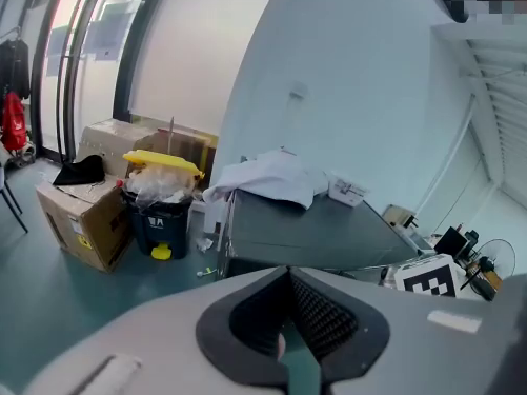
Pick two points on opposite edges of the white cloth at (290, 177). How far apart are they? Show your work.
Real size ≈ 37.3 cm
Opposite edges: (219, 173), (336, 181)
Size in pixels = sqrt((336 - 219)^2 + (181 - 173)^2) = 117 px
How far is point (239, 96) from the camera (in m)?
0.764
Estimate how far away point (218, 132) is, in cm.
116.0
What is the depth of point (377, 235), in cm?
43.7
